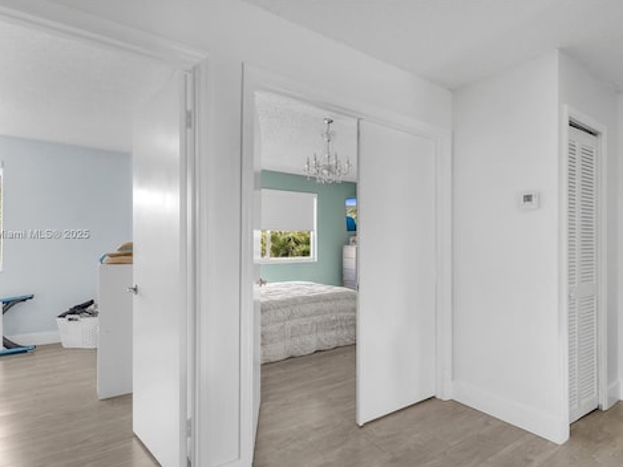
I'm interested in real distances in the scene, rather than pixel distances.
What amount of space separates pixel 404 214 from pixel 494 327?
1.03m

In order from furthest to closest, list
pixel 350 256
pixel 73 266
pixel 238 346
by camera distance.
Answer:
pixel 350 256 → pixel 73 266 → pixel 238 346

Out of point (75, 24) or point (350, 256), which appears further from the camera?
point (350, 256)

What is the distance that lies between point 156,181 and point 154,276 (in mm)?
513

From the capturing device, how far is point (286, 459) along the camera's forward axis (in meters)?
2.25

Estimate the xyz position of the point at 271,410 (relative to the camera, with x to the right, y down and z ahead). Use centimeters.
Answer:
(-28, 127, 289)

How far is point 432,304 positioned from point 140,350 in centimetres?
204

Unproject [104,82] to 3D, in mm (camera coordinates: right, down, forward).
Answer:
(-1588, -1165, 3243)

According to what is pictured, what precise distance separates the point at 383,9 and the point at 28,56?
2341 millimetres

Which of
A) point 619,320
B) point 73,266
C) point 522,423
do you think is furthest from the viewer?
point 73,266

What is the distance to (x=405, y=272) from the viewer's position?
2890 millimetres

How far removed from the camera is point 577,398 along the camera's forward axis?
2.59m

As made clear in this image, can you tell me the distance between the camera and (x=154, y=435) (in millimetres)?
2291

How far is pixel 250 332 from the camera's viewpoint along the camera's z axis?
2.09 metres

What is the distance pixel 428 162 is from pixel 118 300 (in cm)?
273

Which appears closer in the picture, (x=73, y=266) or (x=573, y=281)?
(x=573, y=281)

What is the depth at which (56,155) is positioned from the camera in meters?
5.14

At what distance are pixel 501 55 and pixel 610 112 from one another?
3.87 feet

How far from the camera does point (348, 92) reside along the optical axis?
252 cm

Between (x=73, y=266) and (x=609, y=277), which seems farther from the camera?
(x=73, y=266)

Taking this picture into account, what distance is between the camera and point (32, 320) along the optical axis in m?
5.02

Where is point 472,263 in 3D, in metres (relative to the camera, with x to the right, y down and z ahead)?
(1.22, 0.23, 2.93)

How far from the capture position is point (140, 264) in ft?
7.96
